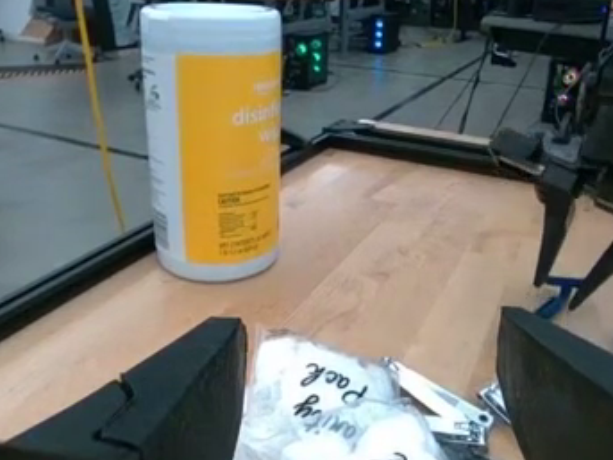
So how far away from us is the point at [399, 226] in this picture? Report lengths in metres. No need to be exact. Leave out the unit.
Answer:
0.6
When you look at this photo, can you tell me which of the two, the white packets at [329, 453] or the point at [9, 92], is positioned farther away from the camera that took it?
Answer:
point at [9, 92]
What's the camera depth reading for the point at [59, 33]? Report lengths in metres. No need to be exact. Leave out the unit.
Answer:
4.9
Compute the depth of the point at [399, 11] in camera coordinates. Report lengths in metres. No need to be exact. Leave out the unit.
Answer:
5.1
